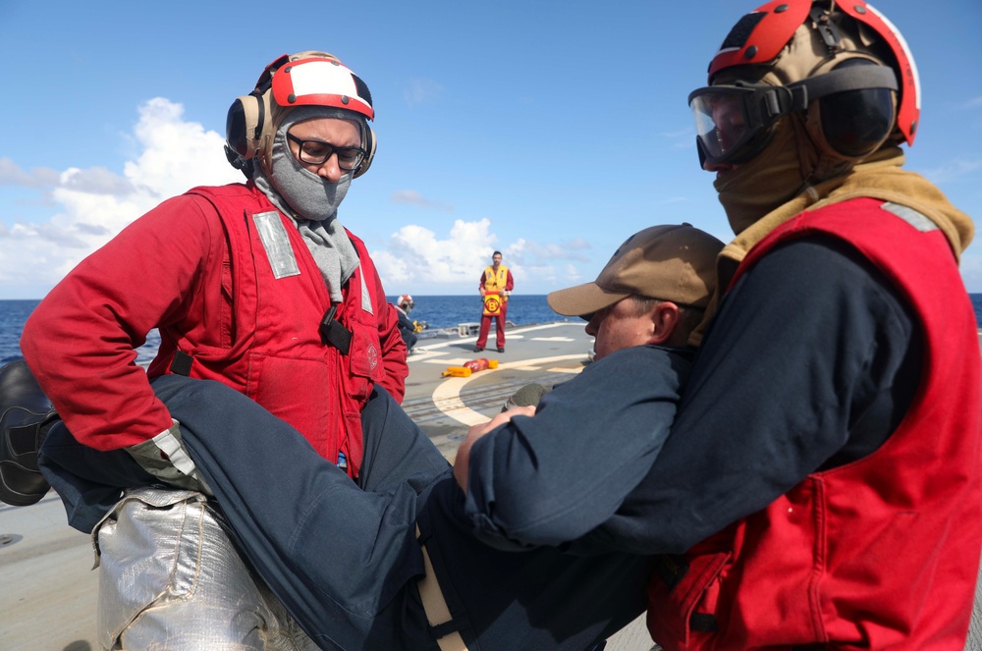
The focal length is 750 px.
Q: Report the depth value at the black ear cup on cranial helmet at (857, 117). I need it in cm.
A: About 79.5 centimetres.
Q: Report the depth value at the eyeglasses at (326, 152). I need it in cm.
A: About 130.7 centimetres.
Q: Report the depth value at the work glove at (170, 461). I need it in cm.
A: About 104.7 centimetres.
